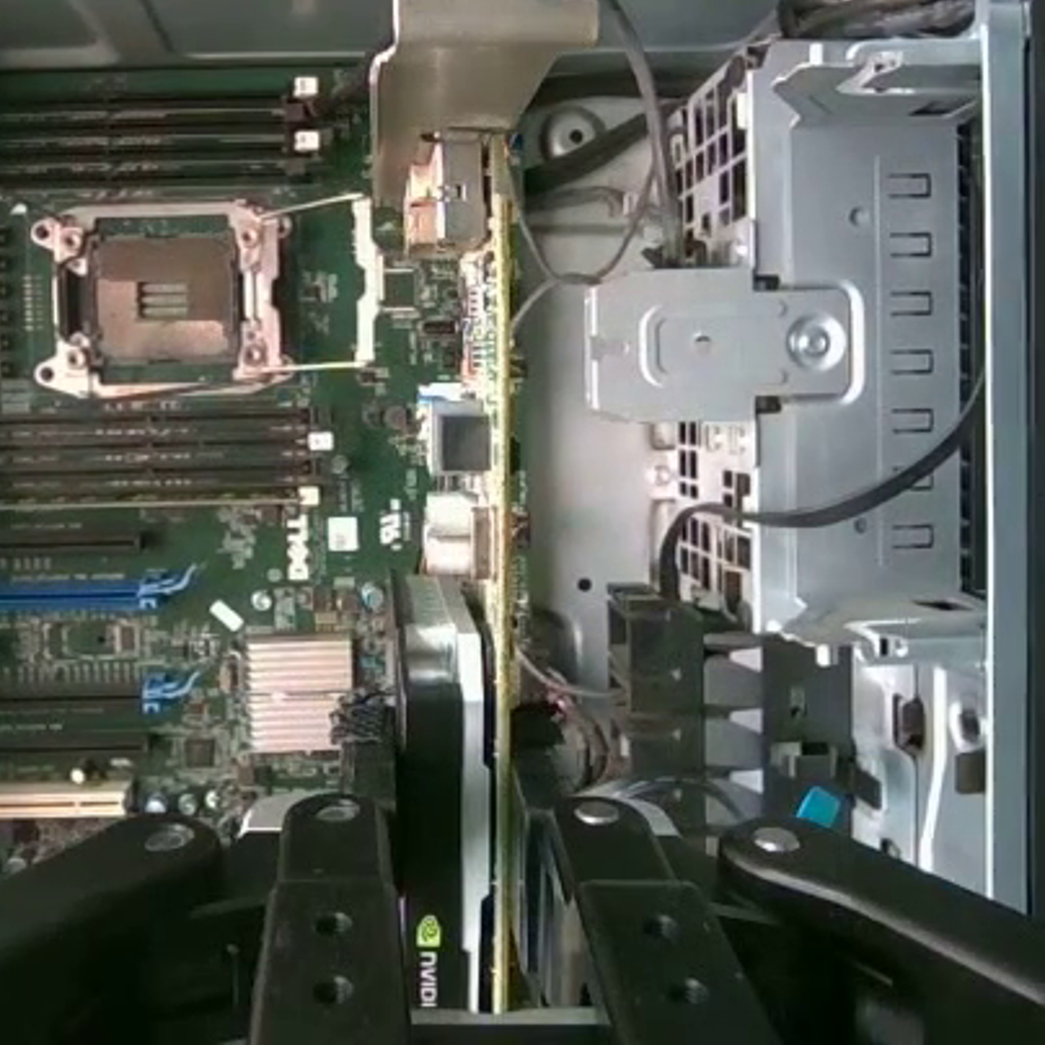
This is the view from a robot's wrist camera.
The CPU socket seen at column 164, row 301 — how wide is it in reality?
86 millimeters
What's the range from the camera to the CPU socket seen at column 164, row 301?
402 millimeters
